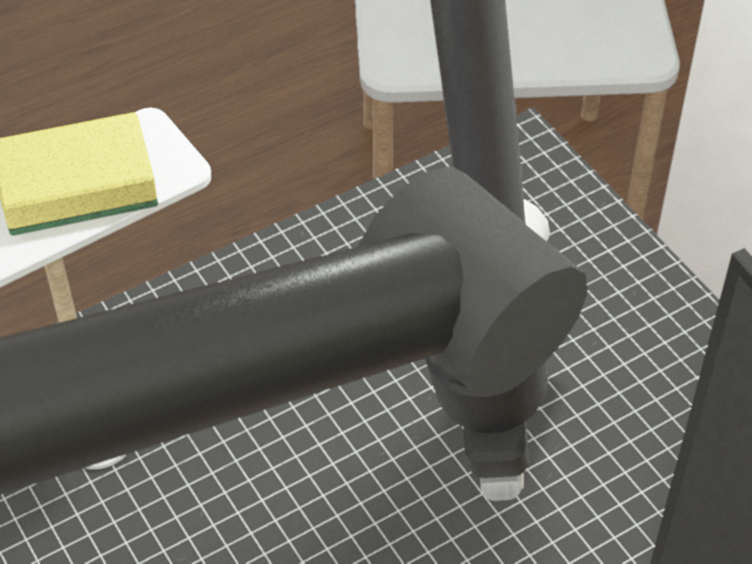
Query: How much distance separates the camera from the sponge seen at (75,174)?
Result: 100.0 cm.
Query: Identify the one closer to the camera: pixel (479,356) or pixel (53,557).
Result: Pixel (479,356).
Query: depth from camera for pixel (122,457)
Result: 121.6 cm.
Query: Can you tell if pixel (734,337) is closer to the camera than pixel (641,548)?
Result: Yes.
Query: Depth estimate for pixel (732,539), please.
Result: 90.4 cm.
